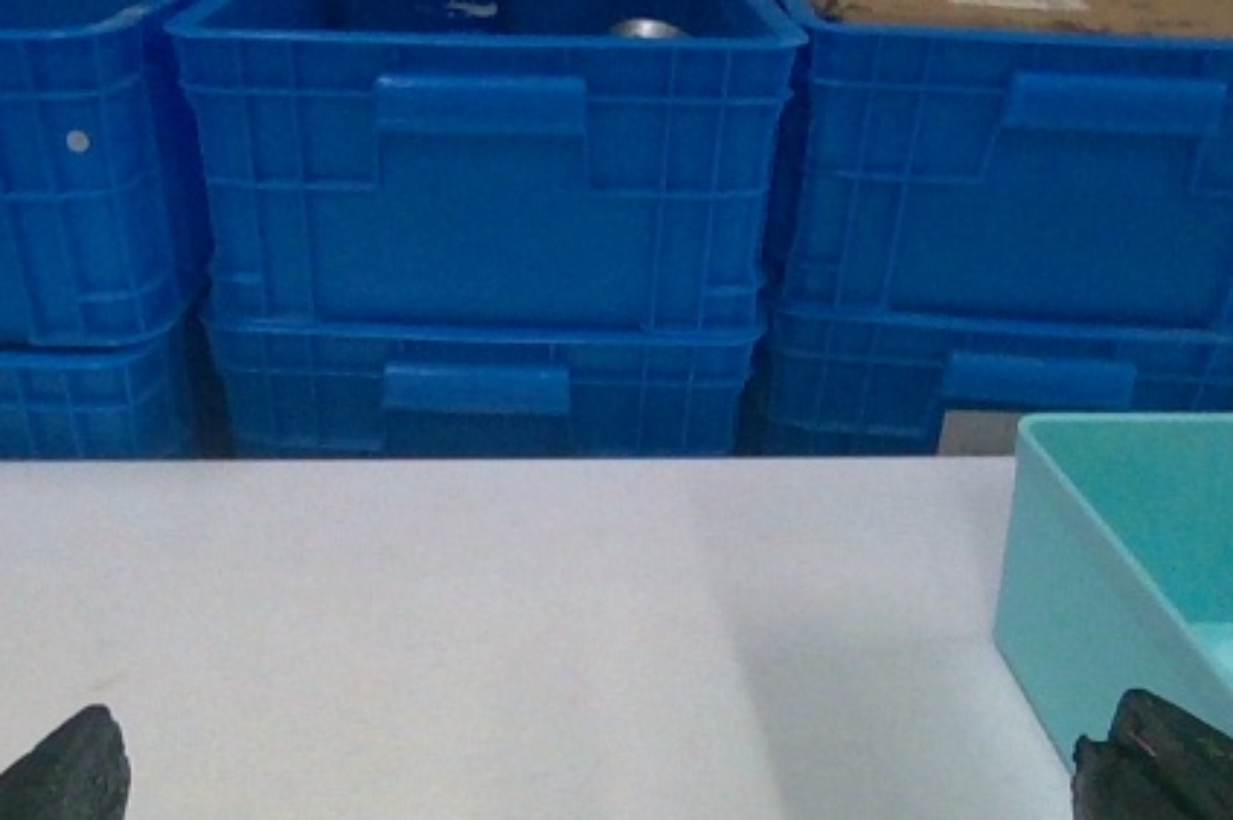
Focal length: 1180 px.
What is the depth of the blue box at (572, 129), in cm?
59.1
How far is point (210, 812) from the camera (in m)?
0.413
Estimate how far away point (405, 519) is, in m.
0.574
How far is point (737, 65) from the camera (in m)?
0.565
